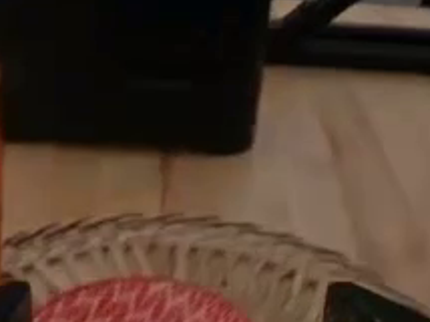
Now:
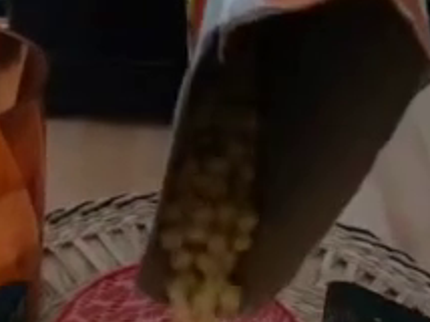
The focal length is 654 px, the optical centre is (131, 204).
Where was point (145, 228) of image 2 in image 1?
[110, 250]
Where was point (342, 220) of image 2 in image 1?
[311, 242]
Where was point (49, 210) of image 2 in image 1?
[8, 232]
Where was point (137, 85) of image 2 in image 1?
[104, 110]
